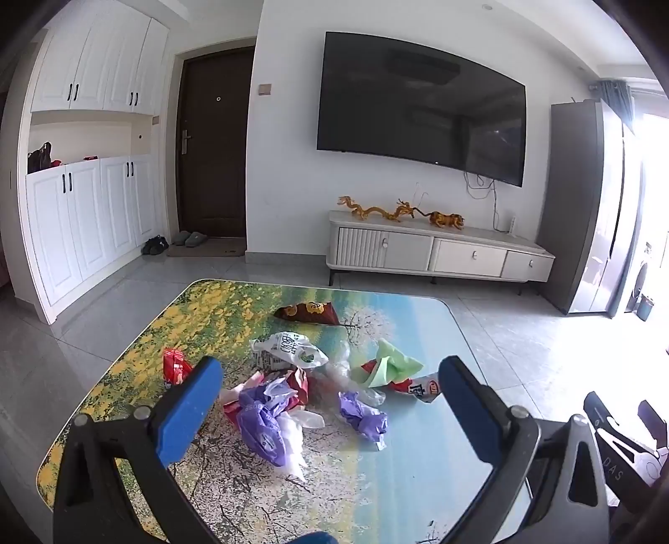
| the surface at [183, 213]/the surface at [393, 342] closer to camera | the surface at [393, 342] |
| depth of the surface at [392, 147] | 1.46 m |
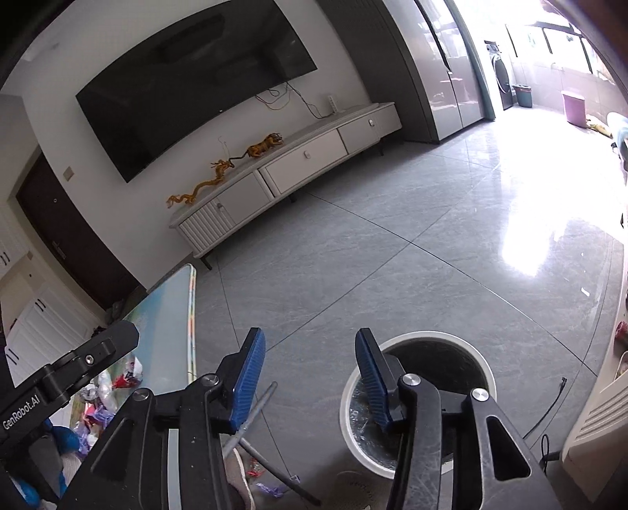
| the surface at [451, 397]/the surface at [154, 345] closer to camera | the surface at [451, 397] |
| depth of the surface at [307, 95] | 1.48 m |
